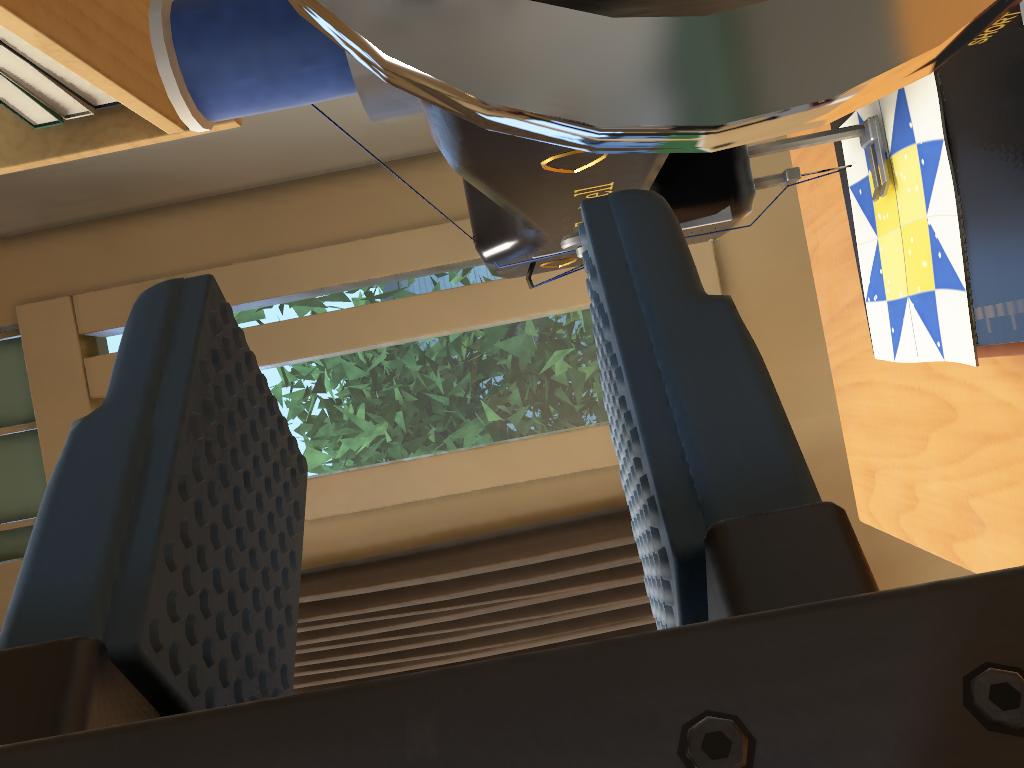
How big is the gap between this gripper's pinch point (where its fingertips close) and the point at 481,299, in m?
1.500

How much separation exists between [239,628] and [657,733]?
0.058 metres

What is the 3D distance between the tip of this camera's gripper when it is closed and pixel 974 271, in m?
0.338

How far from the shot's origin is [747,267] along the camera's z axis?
1.608 metres

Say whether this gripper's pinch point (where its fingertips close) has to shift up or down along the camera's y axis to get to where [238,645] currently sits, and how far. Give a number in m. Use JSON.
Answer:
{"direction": "down", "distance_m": 0.033}

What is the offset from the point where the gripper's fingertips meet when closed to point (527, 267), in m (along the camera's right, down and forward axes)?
(0.019, -0.052, 0.350)

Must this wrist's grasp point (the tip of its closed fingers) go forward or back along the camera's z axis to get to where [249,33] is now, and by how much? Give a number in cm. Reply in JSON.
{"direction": "forward", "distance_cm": 9.3}

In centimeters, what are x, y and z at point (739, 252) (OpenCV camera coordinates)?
(37.6, -21.7, 160.9)

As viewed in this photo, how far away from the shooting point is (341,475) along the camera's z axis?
5.364 feet

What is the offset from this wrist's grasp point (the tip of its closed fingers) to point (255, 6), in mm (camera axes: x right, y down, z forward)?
(-48, -82, 93)

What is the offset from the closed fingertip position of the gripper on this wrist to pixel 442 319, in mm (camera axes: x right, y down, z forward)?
(-105, -103, 1496)

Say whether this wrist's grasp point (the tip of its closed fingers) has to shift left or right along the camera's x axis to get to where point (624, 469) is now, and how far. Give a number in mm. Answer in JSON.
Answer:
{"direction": "right", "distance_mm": 25}

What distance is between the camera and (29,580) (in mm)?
88

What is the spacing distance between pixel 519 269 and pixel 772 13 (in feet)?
1.184

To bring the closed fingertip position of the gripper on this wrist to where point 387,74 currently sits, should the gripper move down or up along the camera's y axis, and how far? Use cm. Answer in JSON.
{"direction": "up", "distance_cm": 3.6}

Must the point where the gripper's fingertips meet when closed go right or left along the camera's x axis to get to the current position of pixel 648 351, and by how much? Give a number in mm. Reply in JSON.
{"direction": "right", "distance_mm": 25}

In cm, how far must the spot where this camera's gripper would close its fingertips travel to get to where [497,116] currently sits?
3.2

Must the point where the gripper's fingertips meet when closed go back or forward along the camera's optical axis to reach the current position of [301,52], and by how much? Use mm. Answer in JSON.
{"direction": "forward", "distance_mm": 95}

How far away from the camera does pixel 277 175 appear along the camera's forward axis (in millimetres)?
1599

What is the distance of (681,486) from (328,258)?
5.253ft
